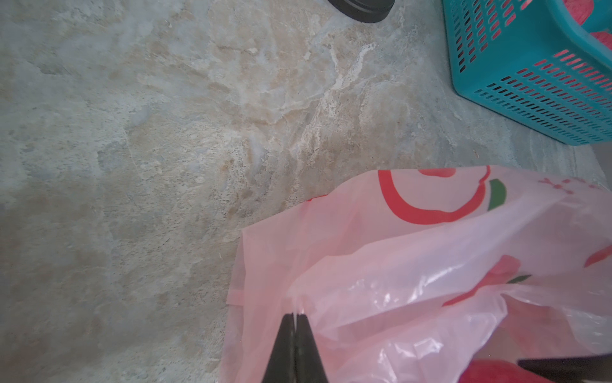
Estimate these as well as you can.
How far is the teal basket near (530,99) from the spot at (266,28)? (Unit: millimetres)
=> 315 millimetres
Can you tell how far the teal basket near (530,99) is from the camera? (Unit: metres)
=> 0.256 metres
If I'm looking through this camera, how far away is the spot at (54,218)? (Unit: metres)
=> 0.120 metres
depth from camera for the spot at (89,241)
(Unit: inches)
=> 4.9 inches
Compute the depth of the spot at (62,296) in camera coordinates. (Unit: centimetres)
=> 11.5 centimetres
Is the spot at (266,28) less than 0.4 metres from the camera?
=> Yes
